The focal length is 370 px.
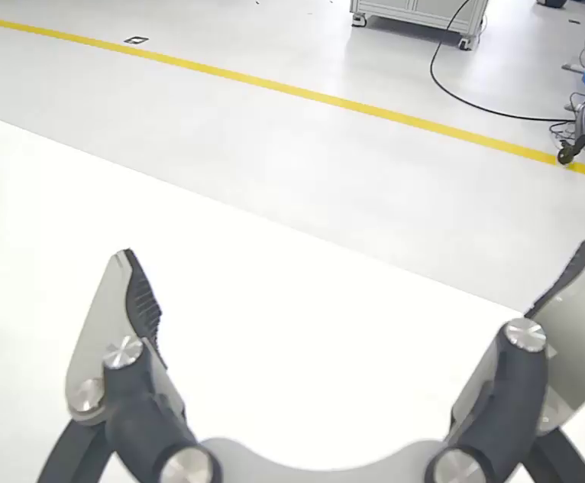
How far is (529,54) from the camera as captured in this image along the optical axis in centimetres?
240.4

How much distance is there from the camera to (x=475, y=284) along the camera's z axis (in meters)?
1.056

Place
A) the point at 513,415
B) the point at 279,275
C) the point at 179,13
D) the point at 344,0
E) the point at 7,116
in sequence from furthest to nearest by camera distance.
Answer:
the point at 344,0
the point at 179,13
the point at 7,116
the point at 279,275
the point at 513,415

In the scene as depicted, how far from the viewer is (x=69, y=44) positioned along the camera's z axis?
2250mm

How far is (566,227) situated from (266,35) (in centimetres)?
214.7

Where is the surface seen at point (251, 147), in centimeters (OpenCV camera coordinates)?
(-18.1, -39.1, 154.3)

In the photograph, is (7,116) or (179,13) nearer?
(7,116)

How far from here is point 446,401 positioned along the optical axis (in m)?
0.281

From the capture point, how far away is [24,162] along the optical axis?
49.1 centimetres

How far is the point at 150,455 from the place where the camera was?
0.069 metres

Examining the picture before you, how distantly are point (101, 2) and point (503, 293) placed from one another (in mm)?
3375

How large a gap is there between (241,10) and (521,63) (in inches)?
82.84

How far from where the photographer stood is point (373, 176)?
55.82 inches

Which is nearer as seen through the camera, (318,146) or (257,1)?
(318,146)

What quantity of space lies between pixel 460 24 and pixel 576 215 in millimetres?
1742

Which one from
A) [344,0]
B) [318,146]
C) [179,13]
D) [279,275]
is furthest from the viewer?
[344,0]

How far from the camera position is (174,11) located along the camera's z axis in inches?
105.84

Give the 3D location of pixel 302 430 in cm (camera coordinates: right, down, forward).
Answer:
(0.6, 14.2, 27.6)

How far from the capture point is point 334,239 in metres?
1.196

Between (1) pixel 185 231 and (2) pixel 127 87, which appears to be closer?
(1) pixel 185 231

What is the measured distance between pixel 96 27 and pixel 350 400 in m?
2.971

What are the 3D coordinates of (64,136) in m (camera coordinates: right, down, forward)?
(-0.961, -0.440, 1.604)

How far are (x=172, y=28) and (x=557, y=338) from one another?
9.555 feet
